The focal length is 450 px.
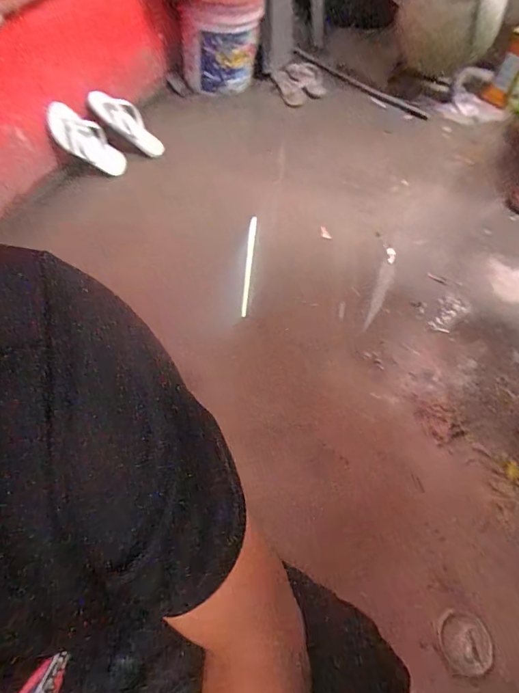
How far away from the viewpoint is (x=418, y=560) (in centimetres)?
87.5

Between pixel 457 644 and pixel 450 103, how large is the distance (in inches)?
76.18

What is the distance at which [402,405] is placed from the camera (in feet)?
3.418

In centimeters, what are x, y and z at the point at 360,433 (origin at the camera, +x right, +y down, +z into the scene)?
(22.5, 19.5, 101.2)

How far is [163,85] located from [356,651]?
5.361ft

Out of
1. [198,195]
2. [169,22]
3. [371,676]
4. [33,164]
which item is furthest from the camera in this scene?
[198,195]

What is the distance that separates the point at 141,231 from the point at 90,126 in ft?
1.213

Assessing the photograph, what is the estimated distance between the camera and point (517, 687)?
2.416 feet

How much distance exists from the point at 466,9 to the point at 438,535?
180.9cm

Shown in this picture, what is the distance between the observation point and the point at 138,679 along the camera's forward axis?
1.390 ft

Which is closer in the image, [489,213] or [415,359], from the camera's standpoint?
[415,359]

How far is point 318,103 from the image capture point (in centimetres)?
178.2

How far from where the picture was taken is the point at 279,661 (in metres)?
0.363

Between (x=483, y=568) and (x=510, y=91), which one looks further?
(x=510, y=91)

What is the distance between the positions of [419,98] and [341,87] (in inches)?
15.88

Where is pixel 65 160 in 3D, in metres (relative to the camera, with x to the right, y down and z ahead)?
(-0.529, -0.506, 1.230)

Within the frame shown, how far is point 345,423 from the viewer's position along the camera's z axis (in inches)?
40.33

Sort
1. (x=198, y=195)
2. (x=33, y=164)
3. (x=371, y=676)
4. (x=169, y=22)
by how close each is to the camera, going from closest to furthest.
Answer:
(x=371, y=676) < (x=33, y=164) < (x=169, y=22) < (x=198, y=195)

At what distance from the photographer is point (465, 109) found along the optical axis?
1.889m

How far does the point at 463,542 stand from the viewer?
2.899 ft

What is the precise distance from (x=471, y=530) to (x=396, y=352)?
0.427m

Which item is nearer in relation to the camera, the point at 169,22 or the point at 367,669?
the point at 367,669

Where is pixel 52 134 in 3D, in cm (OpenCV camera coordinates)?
(-53.3, -54.3, 116.2)
